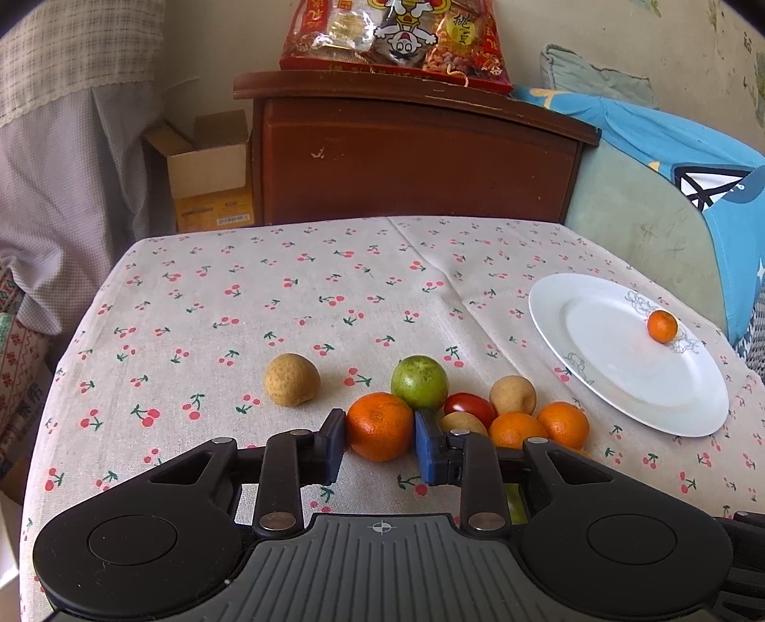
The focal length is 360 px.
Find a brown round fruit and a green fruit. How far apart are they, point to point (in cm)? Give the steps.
Brown round fruit: pixel (290, 379), depth ≈ 16.4 cm
Green fruit: pixel (420, 382), depth ≈ 16.4 cm
Gap in the image plane ≈ 6.1 cm
Depth gap = 16.4 - 16.4 = 0.0 cm
Straight-line distance = √(gap in the image plane² + depth gap²) = √(6.1² + 0.0²) = 6.1 cm
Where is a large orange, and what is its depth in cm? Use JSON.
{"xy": [379, 426], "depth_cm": 13.4}
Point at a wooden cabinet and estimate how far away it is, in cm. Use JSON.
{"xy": [416, 158], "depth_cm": 38.4}
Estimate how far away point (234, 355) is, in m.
0.200
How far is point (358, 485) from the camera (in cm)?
14.5
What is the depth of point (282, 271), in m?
0.282
